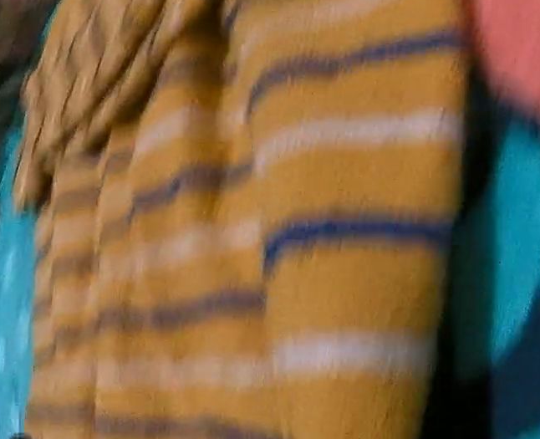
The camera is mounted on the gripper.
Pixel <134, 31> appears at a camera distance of 205 mm.
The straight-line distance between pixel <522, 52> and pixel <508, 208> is 31 mm.
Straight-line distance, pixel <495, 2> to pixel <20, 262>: 452 mm.
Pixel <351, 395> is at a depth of 85 mm.
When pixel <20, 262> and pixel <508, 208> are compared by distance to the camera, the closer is pixel <508, 208>.
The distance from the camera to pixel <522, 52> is 87 mm.
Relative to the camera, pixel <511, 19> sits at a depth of 89 mm.
